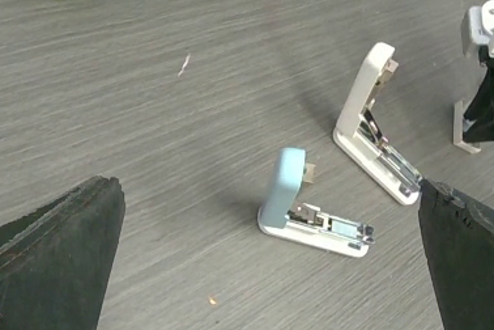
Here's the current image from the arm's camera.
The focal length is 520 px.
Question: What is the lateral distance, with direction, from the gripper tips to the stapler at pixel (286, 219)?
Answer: right: 0.9 cm

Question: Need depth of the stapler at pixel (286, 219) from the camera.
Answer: ~38.3 cm

